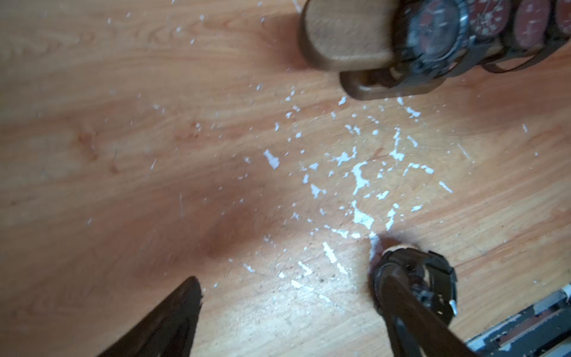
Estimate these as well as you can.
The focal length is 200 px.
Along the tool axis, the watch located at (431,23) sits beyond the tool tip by 10.3 cm.
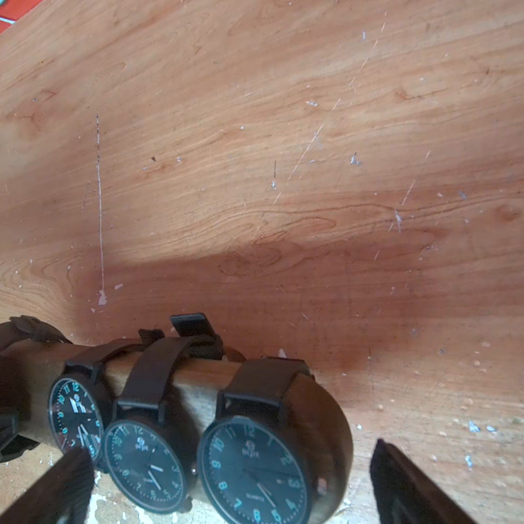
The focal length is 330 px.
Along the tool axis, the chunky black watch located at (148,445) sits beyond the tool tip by 2.0 cm.
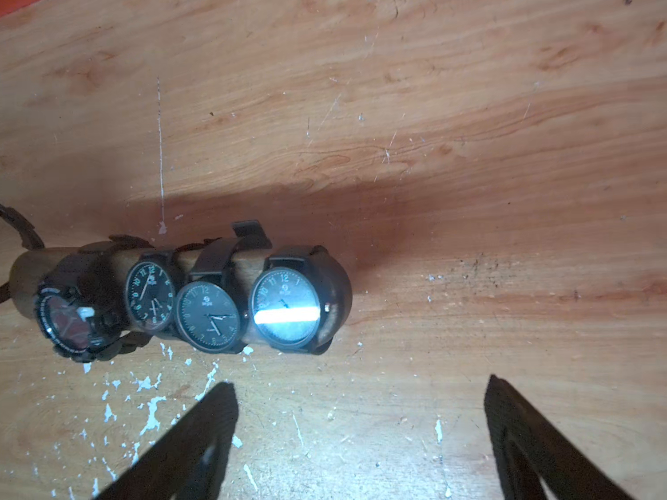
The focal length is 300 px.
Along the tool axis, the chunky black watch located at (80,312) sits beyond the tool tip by 6.8 cm.
